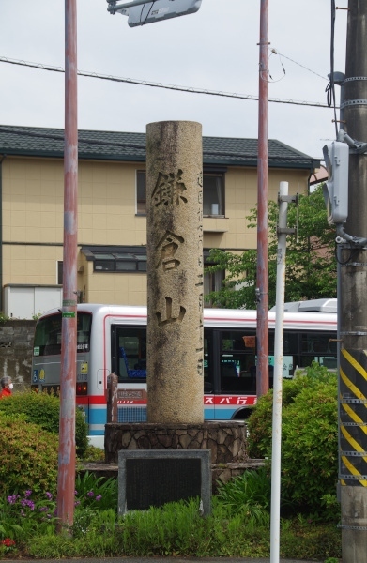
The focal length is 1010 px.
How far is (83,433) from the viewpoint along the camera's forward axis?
48.6 ft

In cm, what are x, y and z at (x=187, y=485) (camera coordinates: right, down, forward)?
(4, 225, 1113)

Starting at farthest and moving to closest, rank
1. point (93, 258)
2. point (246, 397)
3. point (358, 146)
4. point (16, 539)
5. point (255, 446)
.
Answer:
point (93, 258)
point (246, 397)
point (255, 446)
point (16, 539)
point (358, 146)

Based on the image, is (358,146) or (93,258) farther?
(93,258)

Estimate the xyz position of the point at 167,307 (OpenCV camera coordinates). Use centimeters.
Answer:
(-20, 33, 1280)

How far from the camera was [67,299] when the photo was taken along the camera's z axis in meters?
11.0

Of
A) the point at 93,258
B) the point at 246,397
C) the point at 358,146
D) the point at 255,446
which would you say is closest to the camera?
the point at 358,146

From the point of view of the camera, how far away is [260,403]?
43.3 ft

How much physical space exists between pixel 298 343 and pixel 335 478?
1213 centimetres

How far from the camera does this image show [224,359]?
74.2 feet

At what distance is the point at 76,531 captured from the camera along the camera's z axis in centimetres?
1071

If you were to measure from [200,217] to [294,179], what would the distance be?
24481 mm

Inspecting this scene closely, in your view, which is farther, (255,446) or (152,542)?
(255,446)

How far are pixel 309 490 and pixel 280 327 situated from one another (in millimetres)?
3806

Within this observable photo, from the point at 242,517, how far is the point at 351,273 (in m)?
3.46

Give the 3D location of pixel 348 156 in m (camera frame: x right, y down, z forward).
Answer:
(1.45, -1.10, 8.86)

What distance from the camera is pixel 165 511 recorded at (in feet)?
35.1

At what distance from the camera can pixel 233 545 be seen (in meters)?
10.4

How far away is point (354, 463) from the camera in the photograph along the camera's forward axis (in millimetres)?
8812

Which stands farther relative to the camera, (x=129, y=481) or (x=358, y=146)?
(x=129, y=481)

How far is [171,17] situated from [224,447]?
578 centimetres

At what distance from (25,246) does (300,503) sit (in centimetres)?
2451

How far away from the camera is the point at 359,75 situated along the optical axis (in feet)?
29.9
